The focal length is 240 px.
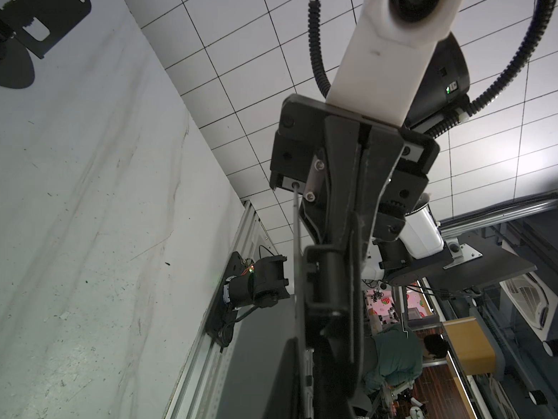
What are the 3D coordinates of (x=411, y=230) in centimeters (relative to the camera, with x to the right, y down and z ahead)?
(19.1, 2.8, 33.1)

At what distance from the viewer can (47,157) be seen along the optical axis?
30.8cm

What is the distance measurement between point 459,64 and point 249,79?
50.5 centimetres

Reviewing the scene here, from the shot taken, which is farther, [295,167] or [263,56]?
[263,56]

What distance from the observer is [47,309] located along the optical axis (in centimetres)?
26.7

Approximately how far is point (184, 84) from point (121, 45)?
15.3 centimetres

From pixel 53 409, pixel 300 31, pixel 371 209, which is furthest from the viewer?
pixel 300 31

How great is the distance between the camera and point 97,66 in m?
0.409

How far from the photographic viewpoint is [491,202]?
0.667m

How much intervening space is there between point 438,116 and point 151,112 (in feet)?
1.631

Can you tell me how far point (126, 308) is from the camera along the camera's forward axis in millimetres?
341

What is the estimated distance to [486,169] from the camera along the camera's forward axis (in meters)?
0.622

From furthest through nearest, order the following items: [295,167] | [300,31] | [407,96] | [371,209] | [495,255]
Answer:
[495,255]
[300,31]
[295,167]
[407,96]
[371,209]

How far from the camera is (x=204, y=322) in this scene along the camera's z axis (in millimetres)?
465

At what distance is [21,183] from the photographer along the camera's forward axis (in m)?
0.278

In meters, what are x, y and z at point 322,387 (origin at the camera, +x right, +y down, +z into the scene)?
(0.013, 0.047, 0.066)

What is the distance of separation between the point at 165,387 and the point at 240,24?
64.8cm

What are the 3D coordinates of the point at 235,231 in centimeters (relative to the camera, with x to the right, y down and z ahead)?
(-11.5, 5.9, 67.1)

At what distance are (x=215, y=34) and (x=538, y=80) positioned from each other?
29.10 inches

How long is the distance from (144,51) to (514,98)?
841 millimetres

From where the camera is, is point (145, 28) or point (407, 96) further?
point (145, 28)

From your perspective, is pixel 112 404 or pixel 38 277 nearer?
pixel 38 277

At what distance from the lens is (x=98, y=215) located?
0.341 m
